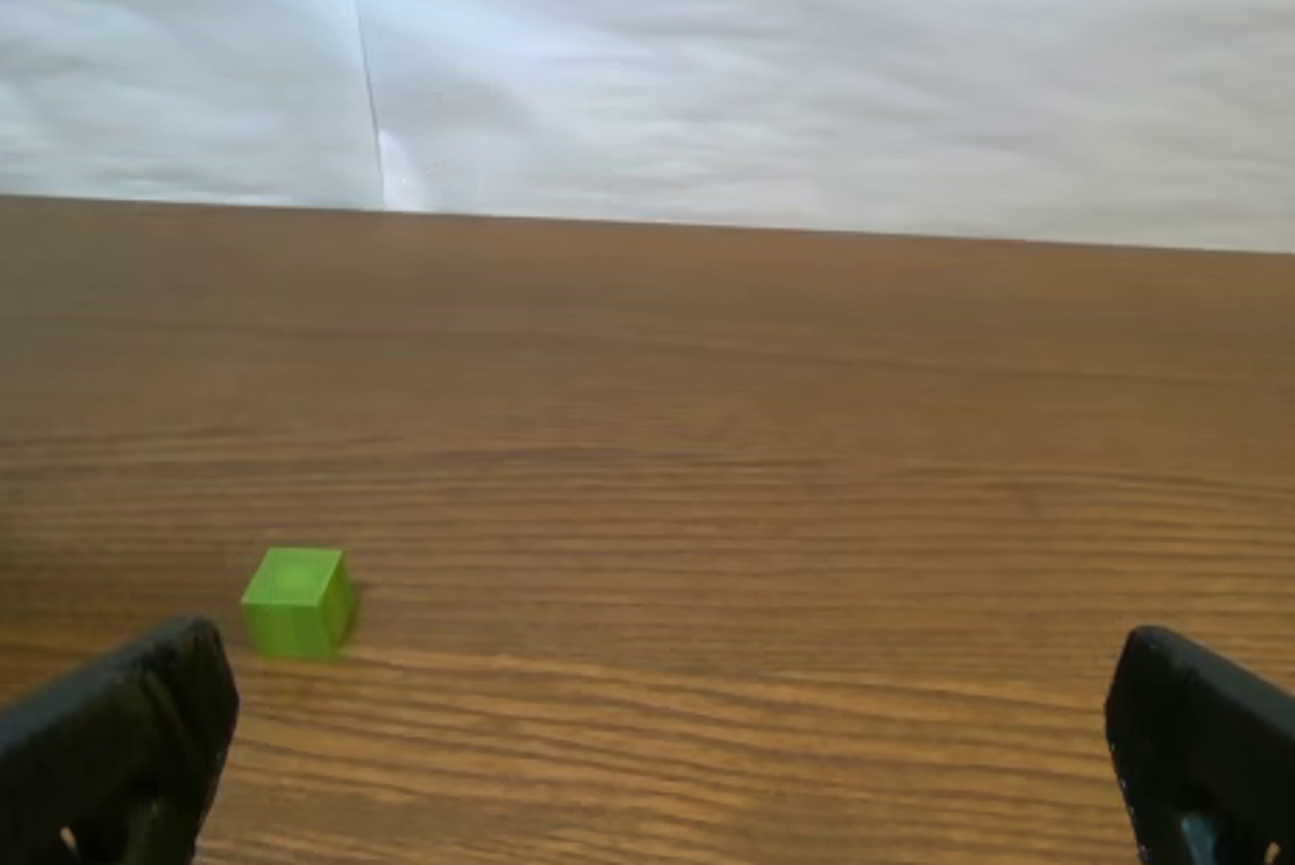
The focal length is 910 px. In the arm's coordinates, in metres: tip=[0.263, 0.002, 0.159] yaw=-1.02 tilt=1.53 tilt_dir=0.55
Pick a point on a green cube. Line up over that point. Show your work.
Green cube: at (301, 599)
Spot straight below the gripper: below the picture
Gap right in the picture ≈ -0.120 m
Gap up in the picture ≈ 0.149 m
Picture right, in the arm's axes = (cos(yaw), sin(yaw)) = (cos(-1.02), sin(-1.02)) = (0.523, -0.852)
Picture up, in the arm's axes = (-sin(yaw), cos(yaw)) = (0.852, 0.523)
Move = gap right × picture right + gap up × picture up = -0.120 × (0.523, -0.852) + 0.149 × (0.852, 0.523) = (0.064, 0.180) m
Goal = tip + move = (0.263, 0.002) + (0.064, 0.180) = (0.327, 0.182) m
Distance to move = √(0.064² + 0.180²) = 0.191 m
Lined up before moving (within 0.02 m)? 0.191 ≥ 0.02, so no
